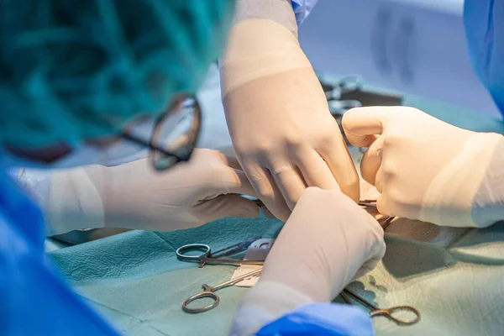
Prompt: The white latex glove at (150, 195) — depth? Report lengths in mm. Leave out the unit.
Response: 975

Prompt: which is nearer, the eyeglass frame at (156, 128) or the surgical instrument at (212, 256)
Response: eyeglass frame

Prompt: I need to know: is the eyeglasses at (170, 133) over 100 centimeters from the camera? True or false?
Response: false

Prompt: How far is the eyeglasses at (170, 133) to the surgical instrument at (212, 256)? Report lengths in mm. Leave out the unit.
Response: 230

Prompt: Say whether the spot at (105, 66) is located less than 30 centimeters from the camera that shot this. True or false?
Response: false

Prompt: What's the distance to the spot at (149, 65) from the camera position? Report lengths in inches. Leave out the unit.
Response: 24.5

